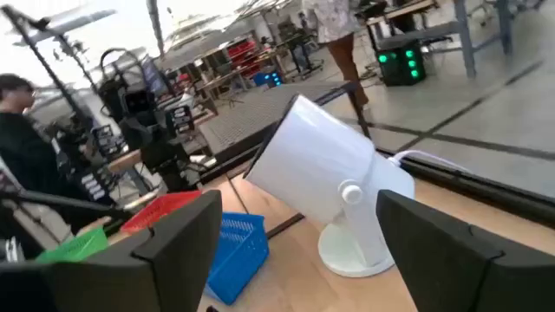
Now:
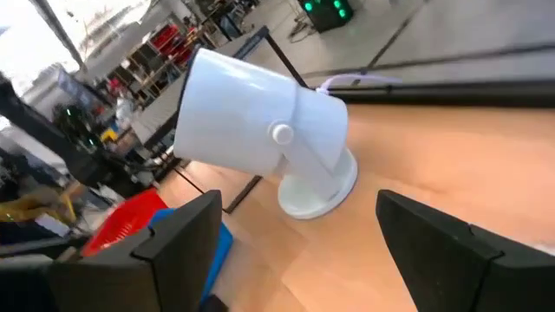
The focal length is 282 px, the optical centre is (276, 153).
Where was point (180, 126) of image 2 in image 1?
[264, 158]
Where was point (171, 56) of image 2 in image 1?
[239, 67]
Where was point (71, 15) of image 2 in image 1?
[169, 11]
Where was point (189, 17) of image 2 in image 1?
[267, 38]
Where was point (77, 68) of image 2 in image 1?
[157, 55]
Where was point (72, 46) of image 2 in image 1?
[160, 36]
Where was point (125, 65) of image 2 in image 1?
[197, 63]
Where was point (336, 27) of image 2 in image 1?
[405, 85]
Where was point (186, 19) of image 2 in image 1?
[263, 39]
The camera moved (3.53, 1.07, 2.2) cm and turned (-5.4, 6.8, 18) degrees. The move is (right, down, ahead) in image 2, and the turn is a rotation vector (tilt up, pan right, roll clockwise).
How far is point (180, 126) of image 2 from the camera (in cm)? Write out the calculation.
In image 1: (264, 158)
Lens distortion: small
With the camera's turn undone = (264, 158) rotated by (5.4, -6.8, -18) degrees = (229, 140)
Parallax in x = 229 - 180 = 49 px
Pixels from centre = 229 - 276 = -47 px
Depth = (focal length · move right - pixels from centre · move ahead) / parallax = (282 · 3.53 - (-47) · 2.2) / 49 = (995.46 - (-103.4)) / 49 = 1098.86 / 49 = 22.4 cm
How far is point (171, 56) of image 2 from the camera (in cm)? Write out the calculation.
In image 1: (239, 67)
Lens distortion: small
With the camera's turn undone = (239, 67) rotated by (5.4, -6.8, -18) degrees = (172, 57)
Parallax in x = 172 - 171 = 1 px, too small to triangulate
Depth ≈ 425.4 cm
